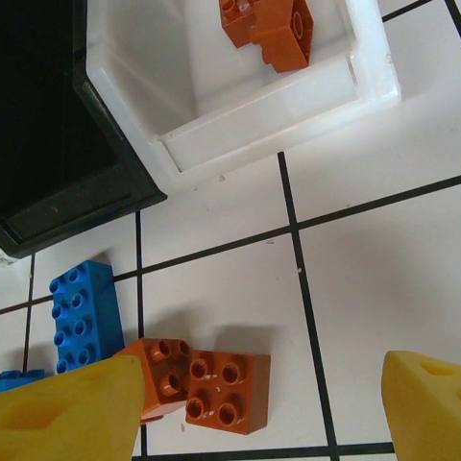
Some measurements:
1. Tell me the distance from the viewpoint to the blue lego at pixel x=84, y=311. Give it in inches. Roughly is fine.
~8 inches
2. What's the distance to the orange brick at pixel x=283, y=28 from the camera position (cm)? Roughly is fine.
~19 centimeters
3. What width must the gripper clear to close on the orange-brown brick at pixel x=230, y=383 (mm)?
~35 millimeters
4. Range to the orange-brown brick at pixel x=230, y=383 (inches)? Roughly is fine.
~6 inches
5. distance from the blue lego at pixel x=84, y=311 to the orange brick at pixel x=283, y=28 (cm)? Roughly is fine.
~18 centimeters
